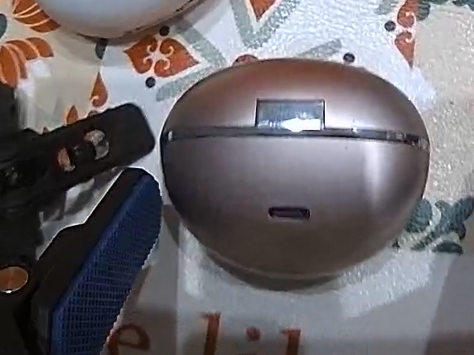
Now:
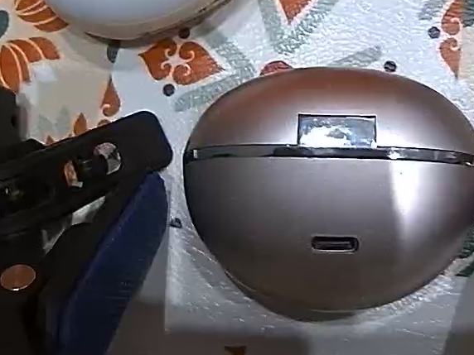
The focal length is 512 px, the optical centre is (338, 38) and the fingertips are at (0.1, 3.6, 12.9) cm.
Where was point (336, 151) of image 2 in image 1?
[292, 131]
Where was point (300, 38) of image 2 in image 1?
[267, 33]
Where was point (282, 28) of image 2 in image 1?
[252, 24]
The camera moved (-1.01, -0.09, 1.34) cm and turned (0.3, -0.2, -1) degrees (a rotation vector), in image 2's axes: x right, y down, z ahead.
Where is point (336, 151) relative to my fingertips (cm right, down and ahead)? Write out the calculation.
Same point in image 1: (292, 131)
Lens distortion: small
Without the rotation = (292, 131) rotated by (-0.3, 0.2, 1) degrees = (292, 133)
Parallax in x = 292 - 336 = -44 px
Pixels from centre = 292 - 338 = -46 px
Depth = (focal length · move right - pixels from centre · move ahead) / parallax = (512 · (-1.01) - (-46) · 1.34) / (-44) = (-517.12 - (-61.64)) / (-44) = -455.48 / (-44) = 10.4 cm
Right of the camera = (x - centre x) · depth / focal length = (336 - 338) · 10.4 / 512 = 0.0 cm
Down from the camera = (y - centre y) · depth / focal length = (151 - 38) · 10.4 / 512 = 2.3 cm
Offset = (right, down, depth) - fingertips = (0.0, 2.3, 10.4) - (0.1, 3.6, 12.9) = (-0.1, -1.3, -2.5) cm
Would the fingertips close on that exact spot? no
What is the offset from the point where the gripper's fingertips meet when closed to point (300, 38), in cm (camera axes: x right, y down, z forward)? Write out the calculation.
Same point in image 1: (267, 33)
Lens distortion: small
Without the rotation = (267, 33) rotated by (-0.3, 0.2, 1) degrees = (269, 34)
Parallax in x = 269 - 300 = -31 px
Pixels from centre = 269 - 338 = -69 px
Depth = (focal length · move right - pixels from centre · move ahead) / parallax = (512 · (-1.01) - (-69) · 1.34) / (-31) = (-517.12 - (-92.46)) / (-31) = -424.66 / (-31) = 13.7 cm
Right of the camera = (x - centre x) · depth / focal length = (300 - 338) · 13.7 / 512 = -1.0 cm
Down from the camera = (y - centre y) · depth / focal length = (38 - 38) · 13.7 / 512 = 0.0 cm
Offset = (right, down, depth) - fingertips = (-1.0, 0.0, 13.7) - (0.1, 3.6, 12.9) = (-1.1, -3.6, 0.8) cm
Would the fingertips close on that exact spot? no
